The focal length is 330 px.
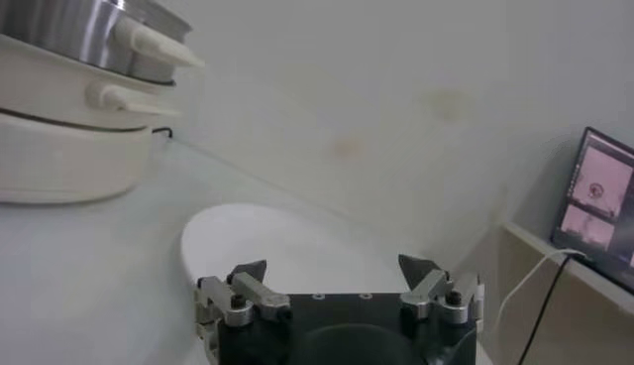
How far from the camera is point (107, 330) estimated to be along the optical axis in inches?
9.17

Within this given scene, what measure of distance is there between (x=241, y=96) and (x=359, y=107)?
252mm

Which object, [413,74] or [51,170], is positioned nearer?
[51,170]

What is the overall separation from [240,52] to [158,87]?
1.236 ft

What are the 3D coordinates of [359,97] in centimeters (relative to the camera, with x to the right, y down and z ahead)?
(8.3, -19.1, 68.8)

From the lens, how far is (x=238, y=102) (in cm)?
69.9

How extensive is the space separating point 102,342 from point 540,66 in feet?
2.715

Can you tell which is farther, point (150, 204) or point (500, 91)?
point (500, 91)

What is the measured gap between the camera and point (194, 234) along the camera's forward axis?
1.162 ft

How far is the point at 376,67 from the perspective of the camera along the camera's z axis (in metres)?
0.673

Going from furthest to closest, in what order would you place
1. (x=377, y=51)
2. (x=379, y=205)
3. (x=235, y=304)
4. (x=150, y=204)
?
(x=379, y=205)
(x=377, y=51)
(x=150, y=204)
(x=235, y=304)

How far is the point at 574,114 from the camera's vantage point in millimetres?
685

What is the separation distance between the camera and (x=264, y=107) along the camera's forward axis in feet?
2.292

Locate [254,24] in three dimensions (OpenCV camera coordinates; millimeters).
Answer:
(-136, -342, 677)

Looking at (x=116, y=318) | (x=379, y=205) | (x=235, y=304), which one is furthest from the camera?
(x=379, y=205)

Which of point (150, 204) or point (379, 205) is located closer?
point (150, 204)

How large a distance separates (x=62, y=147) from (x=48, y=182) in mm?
38

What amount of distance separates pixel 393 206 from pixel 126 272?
56.4cm

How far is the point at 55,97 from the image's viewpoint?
0.913 feet

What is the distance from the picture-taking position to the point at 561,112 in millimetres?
684

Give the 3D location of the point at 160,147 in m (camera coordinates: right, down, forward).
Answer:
(-0.310, -0.081, 0.636)

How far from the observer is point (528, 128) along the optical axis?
0.694 m

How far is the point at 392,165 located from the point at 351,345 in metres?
0.619
